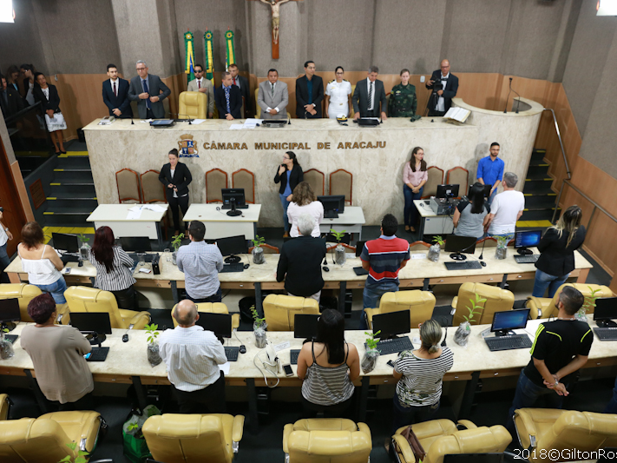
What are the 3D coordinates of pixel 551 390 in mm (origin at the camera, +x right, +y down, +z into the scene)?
(2179, 1425, 4071)

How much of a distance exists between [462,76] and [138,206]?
8062mm

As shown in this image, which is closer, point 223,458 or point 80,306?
point 223,458

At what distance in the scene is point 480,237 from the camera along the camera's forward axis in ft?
21.2

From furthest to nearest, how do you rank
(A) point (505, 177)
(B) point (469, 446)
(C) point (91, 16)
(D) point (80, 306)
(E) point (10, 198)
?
(C) point (91, 16)
(E) point (10, 198)
(A) point (505, 177)
(D) point (80, 306)
(B) point (469, 446)

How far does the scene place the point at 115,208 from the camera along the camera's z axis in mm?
7575

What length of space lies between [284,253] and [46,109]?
7082 mm

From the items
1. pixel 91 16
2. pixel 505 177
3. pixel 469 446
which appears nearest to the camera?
pixel 469 446

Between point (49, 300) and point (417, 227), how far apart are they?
631 cm

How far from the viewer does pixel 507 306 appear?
15.8 feet

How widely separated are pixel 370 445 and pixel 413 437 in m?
0.70

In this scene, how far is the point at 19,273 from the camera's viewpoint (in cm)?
585

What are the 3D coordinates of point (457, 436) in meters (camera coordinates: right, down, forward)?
(1.07, 1.47, 3.24)

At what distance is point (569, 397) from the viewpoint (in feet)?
15.8

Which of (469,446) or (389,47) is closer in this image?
(469,446)

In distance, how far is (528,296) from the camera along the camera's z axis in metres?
6.17

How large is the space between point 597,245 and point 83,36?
36.5 feet

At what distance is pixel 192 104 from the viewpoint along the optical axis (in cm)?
878

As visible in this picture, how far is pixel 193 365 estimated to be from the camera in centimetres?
361

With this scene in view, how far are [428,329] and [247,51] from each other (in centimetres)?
918

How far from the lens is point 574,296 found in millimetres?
3579

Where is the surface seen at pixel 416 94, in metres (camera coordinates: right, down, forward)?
(2.66, -3.37, 11.12)

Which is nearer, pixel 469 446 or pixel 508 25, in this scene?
pixel 469 446
